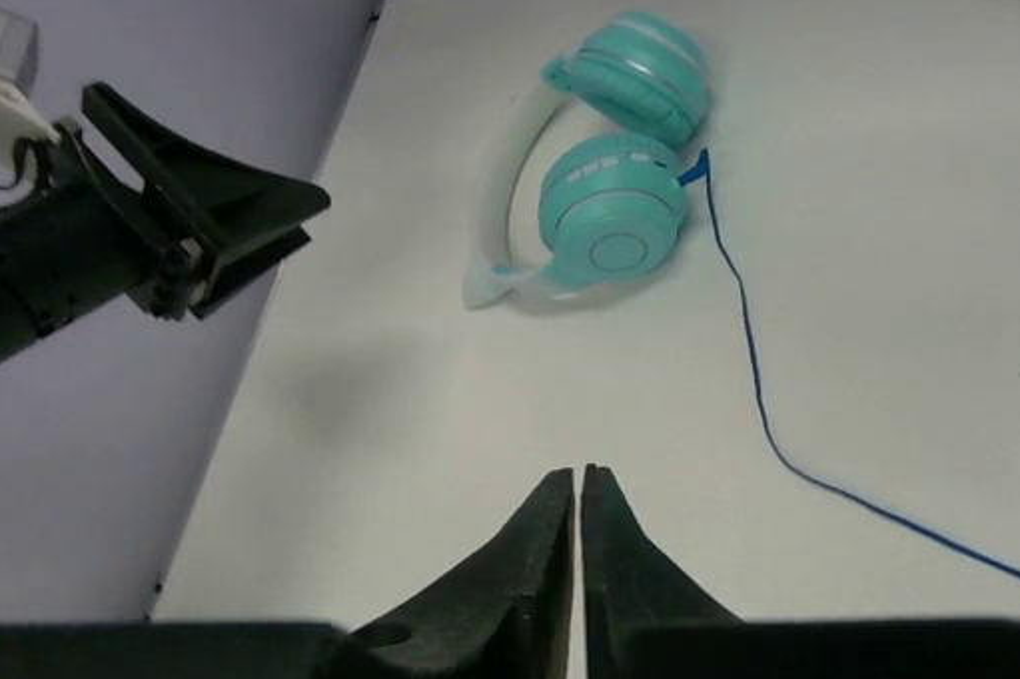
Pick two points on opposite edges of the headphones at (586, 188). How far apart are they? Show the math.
Physical span ≈ 16.1 cm
Opposite edges: (568, 290), (618, 15)
Span in the image = √((618 − 568)² + (290 − 15)²) = 280 px
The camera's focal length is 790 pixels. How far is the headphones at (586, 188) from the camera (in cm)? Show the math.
Distance from the camera = focal length × physical span ÷ span in the image = 790 × 16.1 ÷ 280 = 45.4 cm
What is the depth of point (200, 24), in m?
0.72
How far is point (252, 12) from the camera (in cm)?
75.3
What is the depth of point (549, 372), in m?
0.50
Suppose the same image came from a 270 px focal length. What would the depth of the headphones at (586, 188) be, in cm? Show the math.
Distance from the camera = focal length × physical span ÷ span in the image = 270 × 16.1 ÷ 280 = 15.5 cm
